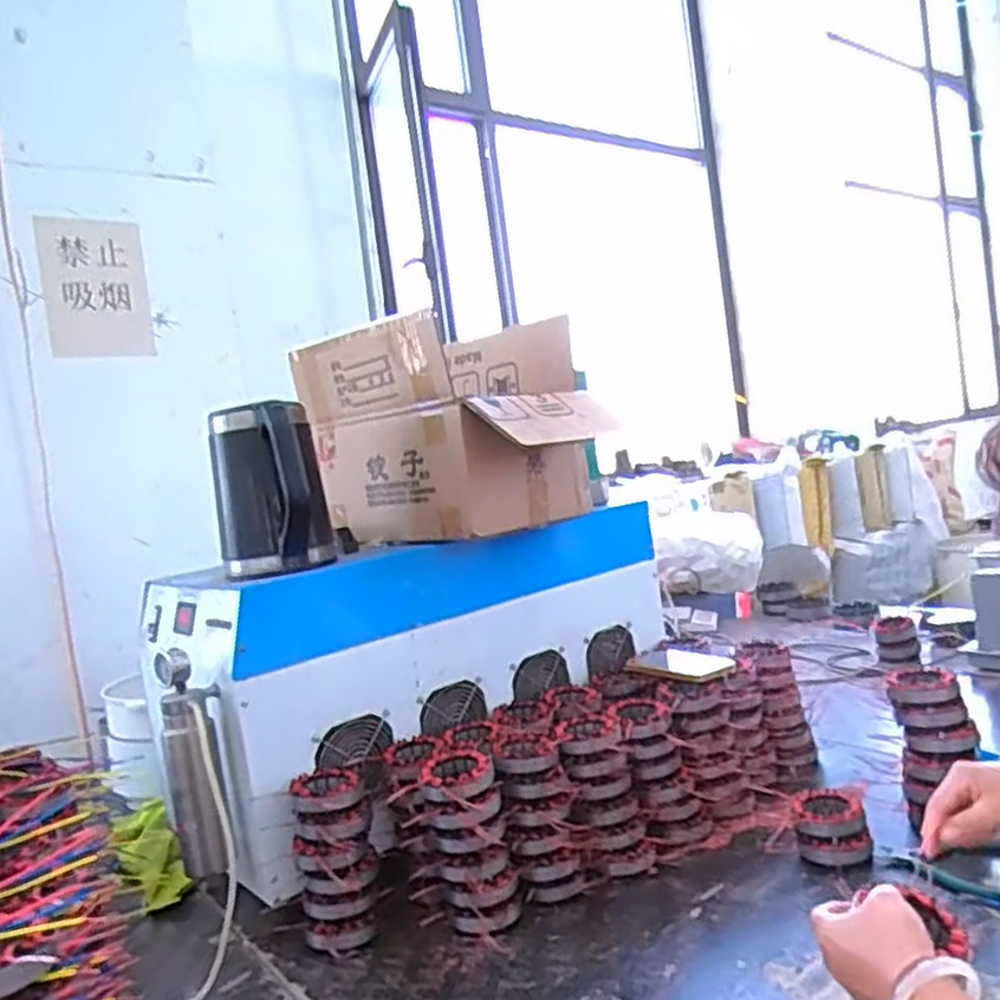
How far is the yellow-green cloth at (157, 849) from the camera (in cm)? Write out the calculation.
Edge pixels: (133, 809), (170, 907)
Real size: about 14.7 cm
Size in the image = sqrt((170 - 133)^2 + (907 - 809)^2) = 105 px
Focal length: about 840 px
Distance = focal length * real size / size in the image = 840 * 14.7 / 105 = 117.6 cm
